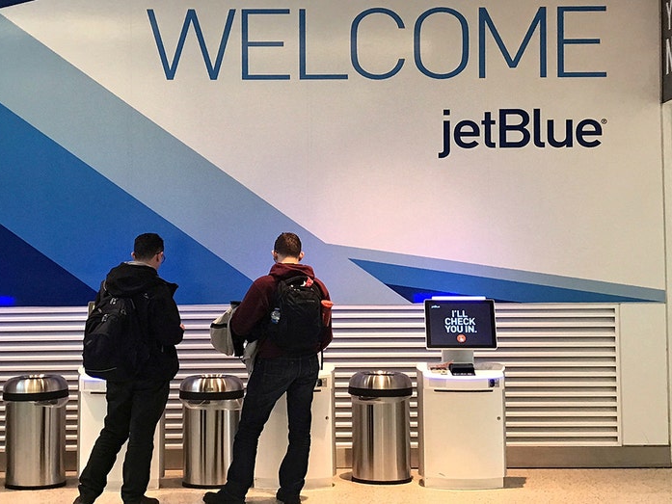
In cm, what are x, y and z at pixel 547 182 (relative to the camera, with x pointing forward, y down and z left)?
(662, -49, -150)

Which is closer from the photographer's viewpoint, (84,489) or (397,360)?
(84,489)

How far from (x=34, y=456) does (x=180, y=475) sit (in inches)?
39.0

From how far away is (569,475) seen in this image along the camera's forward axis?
6390 millimetres

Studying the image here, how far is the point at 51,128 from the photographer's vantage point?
6549mm

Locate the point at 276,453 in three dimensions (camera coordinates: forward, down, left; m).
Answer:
(5.87, 1.27, 0.38)

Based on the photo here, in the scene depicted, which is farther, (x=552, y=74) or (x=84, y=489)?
(x=552, y=74)

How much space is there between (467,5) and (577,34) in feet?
2.65

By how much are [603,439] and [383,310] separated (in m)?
1.81

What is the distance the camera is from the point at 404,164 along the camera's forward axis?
6.62m

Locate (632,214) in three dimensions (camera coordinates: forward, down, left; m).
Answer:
(6.62, -0.27, -2.10)

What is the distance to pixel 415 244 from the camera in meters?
6.61

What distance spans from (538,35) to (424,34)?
31.8 inches

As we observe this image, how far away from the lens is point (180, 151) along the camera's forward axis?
259 inches

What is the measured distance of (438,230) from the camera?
6616 millimetres

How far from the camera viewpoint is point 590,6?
6.67 meters

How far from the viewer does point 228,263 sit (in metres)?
6.57

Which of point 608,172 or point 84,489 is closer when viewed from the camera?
point 84,489

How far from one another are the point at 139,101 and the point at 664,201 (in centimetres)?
379

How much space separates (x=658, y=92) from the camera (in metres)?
6.65

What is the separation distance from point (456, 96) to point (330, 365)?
6.91ft
